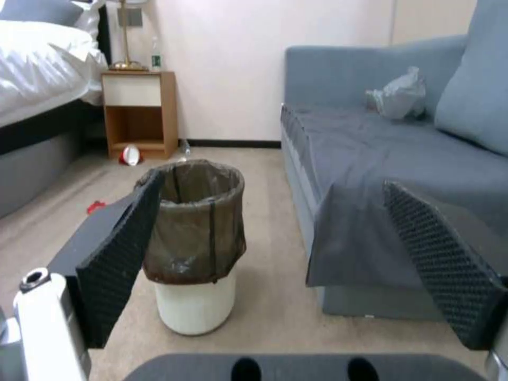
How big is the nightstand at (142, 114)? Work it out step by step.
True size: about 43.5 cm
Edge pixels: (105, 114), (176, 114)
Apparent size = 176 - 105 = 71 px
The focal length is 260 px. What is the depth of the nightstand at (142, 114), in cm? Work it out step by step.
Distance from the camera = focal length * true size / apparent size = 260 * 43.5 / 71 = 159.3 cm
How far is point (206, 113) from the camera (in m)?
1.878
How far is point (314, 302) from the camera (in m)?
0.669
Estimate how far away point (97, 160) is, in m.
1.610
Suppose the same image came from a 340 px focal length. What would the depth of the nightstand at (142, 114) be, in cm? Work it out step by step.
Distance from the camera = focal length * true size / apparent size = 340 * 43.5 / 71 = 208.3 cm
